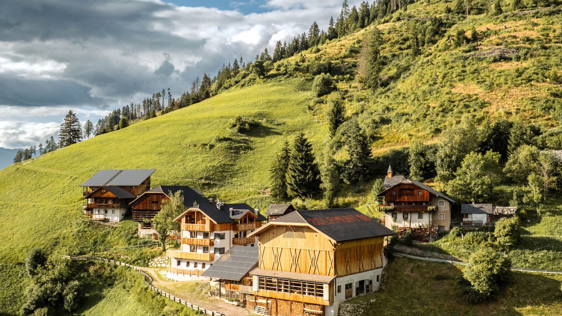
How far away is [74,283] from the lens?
195 feet

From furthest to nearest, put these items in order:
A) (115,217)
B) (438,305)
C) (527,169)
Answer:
(115,217), (527,169), (438,305)

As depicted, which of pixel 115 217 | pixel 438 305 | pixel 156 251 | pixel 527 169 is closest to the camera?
pixel 438 305

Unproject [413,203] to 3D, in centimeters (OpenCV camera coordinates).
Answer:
(1686, 573, 4993)

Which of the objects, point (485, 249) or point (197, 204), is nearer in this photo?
point (485, 249)

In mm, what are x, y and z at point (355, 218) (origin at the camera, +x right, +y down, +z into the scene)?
(8517, 6890, 45496)

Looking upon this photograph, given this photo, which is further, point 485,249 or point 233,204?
point 233,204

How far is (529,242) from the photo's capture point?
42.4 metres

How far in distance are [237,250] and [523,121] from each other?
55.2m

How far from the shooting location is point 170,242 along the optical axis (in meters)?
65.9

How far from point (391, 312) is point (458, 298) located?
6.71 m

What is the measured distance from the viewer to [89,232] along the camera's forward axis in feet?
243

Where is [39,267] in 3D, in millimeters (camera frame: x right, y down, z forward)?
(-35578, 16212, 65462)

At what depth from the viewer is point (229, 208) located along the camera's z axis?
60251mm

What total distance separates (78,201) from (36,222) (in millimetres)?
7977

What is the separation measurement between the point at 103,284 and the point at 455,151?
5463 centimetres

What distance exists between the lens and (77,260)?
216 feet

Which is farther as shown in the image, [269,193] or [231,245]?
[269,193]

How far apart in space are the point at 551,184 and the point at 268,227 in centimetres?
3819

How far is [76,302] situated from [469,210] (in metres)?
52.6

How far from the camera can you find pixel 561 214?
152 ft

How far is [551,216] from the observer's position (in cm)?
4627

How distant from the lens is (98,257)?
66.1 meters
